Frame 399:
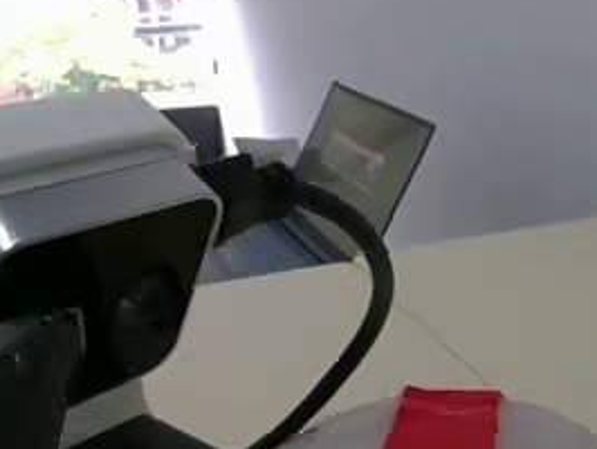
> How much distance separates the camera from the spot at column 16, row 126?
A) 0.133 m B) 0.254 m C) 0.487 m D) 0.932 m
A
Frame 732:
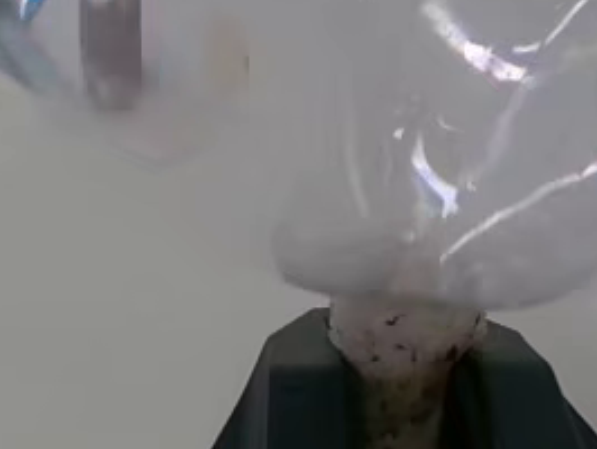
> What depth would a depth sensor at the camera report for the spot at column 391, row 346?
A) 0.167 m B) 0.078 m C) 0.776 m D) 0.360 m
B
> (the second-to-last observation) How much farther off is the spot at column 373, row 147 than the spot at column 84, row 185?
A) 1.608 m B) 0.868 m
B
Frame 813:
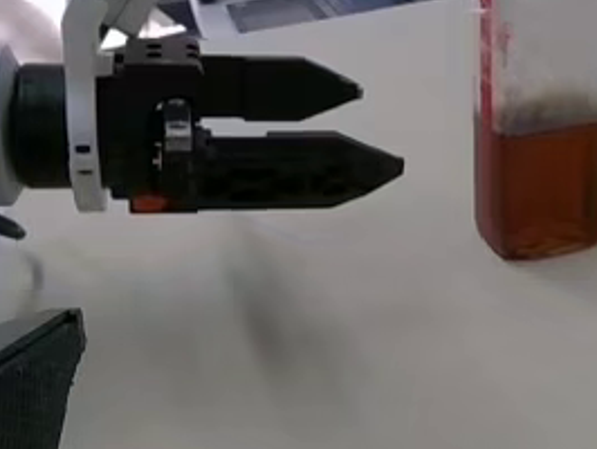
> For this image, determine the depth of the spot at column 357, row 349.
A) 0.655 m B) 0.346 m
B
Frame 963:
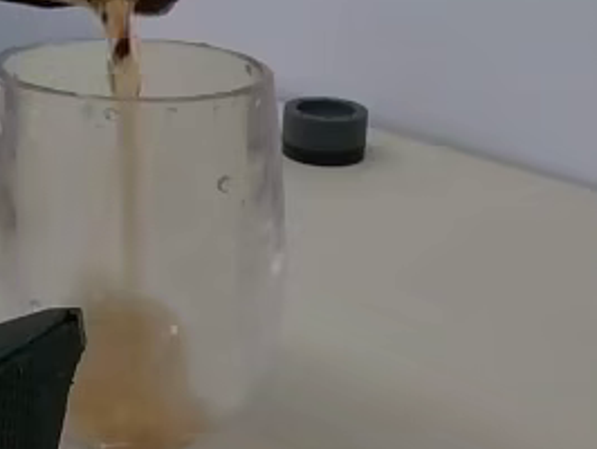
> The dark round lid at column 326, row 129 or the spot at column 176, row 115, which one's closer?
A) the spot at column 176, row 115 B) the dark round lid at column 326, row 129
A
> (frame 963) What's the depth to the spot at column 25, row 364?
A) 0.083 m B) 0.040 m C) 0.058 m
A
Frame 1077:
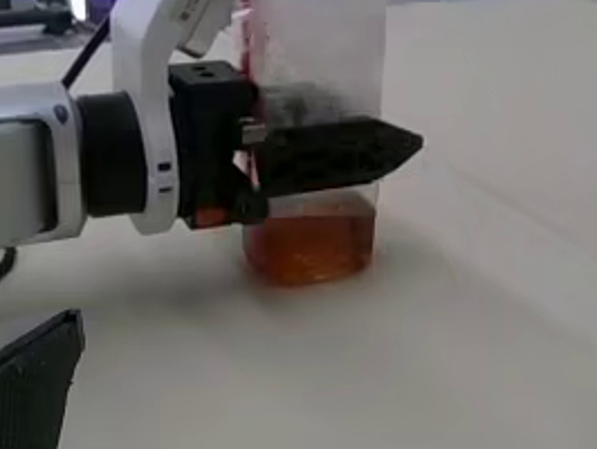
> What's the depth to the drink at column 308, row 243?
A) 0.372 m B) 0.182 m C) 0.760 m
A
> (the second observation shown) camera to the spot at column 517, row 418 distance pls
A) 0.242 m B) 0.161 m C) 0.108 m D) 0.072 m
D
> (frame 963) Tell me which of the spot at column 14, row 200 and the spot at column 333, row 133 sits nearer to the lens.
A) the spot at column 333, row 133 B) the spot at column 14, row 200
B
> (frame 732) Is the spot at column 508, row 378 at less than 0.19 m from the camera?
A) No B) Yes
B
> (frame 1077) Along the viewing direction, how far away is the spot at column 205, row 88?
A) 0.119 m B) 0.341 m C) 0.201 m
B
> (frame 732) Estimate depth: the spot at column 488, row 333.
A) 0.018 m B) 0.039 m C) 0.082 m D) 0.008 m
C
